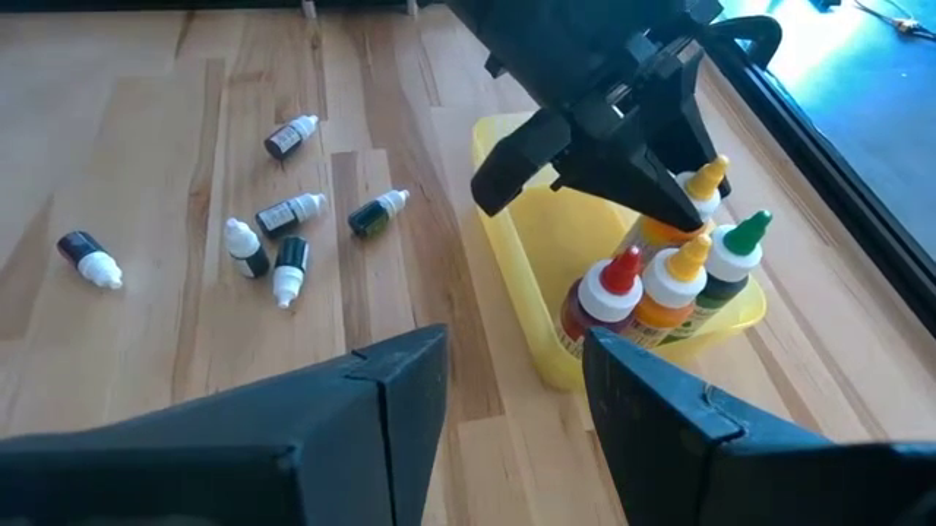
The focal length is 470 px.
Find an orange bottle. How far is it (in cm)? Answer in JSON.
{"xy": [674, 275], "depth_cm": 22.5}
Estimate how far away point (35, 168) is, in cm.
34.3
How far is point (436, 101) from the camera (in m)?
0.428
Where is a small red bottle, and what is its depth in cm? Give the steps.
Location: (603, 298)
Edge pixels: (582, 277), (625, 324)
Size in pixels = √((625 - 582)² + (324 - 277)²) = 64 px
Actual size ≈ 3.1 cm
Distance from the camera = focal length · actual size / size in pixels = 470 · 3.1 / 64 = 22.8 cm
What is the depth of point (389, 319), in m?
0.306
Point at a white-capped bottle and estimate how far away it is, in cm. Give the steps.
Location: (242, 241)
Edge pixels: (230, 218), (259, 277)
Size in pixels = √((259 - 230)² + (277 - 218)²) = 66 px
Actual size ≈ 4.3 cm
Distance from the camera = focal length · actual size / size in pixels = 470 · 4.3 / 66 = 30.6 cm
